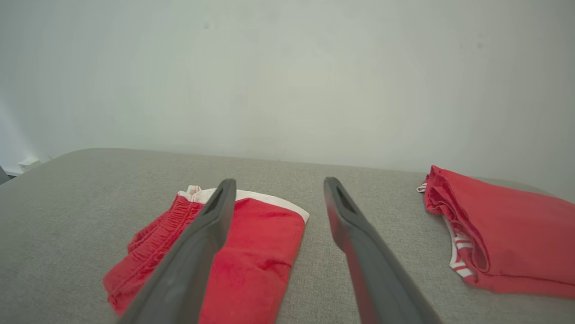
- Along the optical axis, what's the offset from the surface at column 376, row 64 to the surface at column 165, row 116? (in centimeters) Answer in JSON.
- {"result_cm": 18.0}
- Compute the depth of the surface at column 68, row 88 in camera coordinates. (in centimeters) Answer in JSON.
- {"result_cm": 67.1}
- Estimate how far from the lens the surface at column 88, row 57 is. (in centimeters) Answer in JSON.
- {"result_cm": 60.3}
